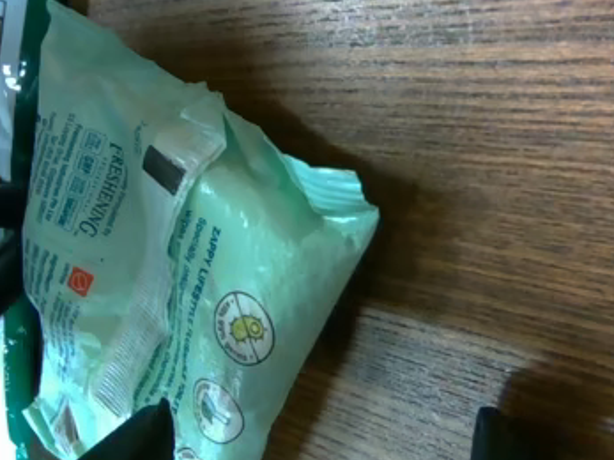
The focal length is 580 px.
Depth to point (512, 296), please. (in m)
Answer:
~0.090 m
distance from camera to point (308, 446)? (in m)
Answer:
~0.128 m
I need to know which is nearer the camera, point (393, 222) or point (600, 188).
Answer:
Point (600, 188)
Can you tell how far point (588, 23) is from the camera? (in m)
Answer:
~0.074 m
I want the one farther from the camera, point (391, 151) or point (62, 391).
Answer:
Point (62, 391)
Between point (62, 391) and point (512, 296), what's the distance? (in m)
Answer:
~0.108 m
